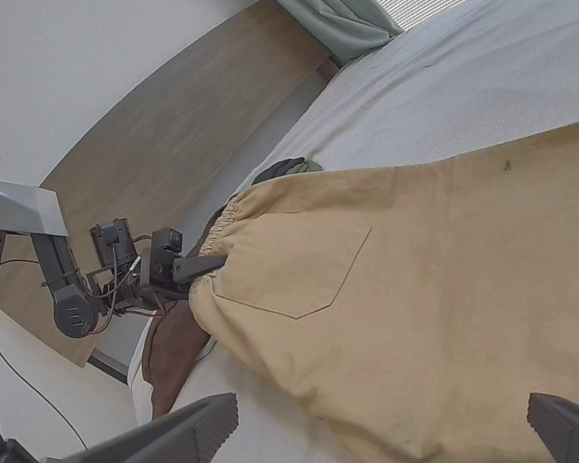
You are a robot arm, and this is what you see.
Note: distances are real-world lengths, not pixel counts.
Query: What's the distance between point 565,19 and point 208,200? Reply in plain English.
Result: They're about 1025 mm apart.
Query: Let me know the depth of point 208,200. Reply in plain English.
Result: 1058 mm.
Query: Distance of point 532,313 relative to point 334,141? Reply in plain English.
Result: Around 554 mm, point to point.
